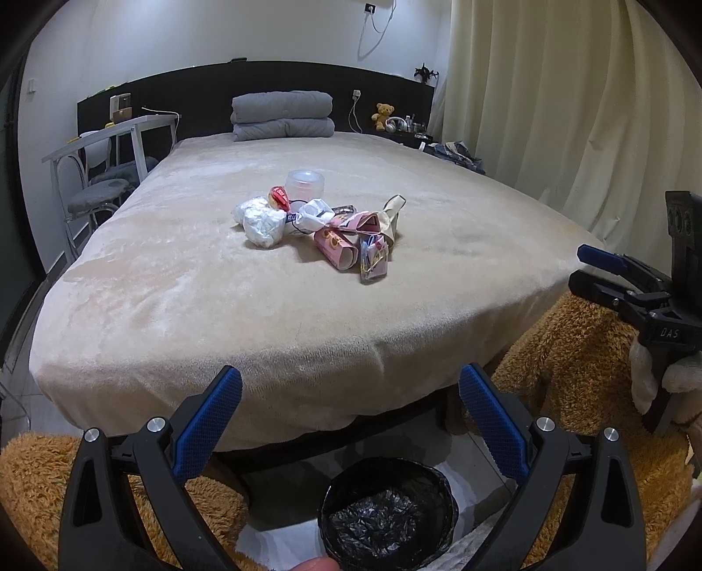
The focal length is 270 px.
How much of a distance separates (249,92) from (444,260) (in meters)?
1.948

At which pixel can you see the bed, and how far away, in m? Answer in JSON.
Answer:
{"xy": [307, 334], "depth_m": 0.248}

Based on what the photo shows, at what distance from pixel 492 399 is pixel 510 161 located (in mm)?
1827

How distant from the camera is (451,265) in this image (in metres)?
0.380

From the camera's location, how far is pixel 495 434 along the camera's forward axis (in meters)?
0.073

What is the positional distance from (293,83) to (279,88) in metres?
0.110

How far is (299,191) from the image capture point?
1.232 feet

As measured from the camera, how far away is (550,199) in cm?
108.6

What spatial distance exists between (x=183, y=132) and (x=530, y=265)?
2.123m

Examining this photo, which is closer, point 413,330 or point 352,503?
point 413,330

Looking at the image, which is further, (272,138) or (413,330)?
(272,138)

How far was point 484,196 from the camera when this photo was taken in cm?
74.1

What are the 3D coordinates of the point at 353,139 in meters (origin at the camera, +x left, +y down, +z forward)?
(-0.006, -0.968, 1.502)

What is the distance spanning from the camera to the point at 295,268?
0.312 meters

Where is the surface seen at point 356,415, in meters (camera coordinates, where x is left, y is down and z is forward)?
(-0.005, 0.166, 0.345)

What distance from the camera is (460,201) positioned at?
2.064 ft

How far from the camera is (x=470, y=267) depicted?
1.266 ft

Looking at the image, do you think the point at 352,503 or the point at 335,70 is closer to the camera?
the point at 352,503
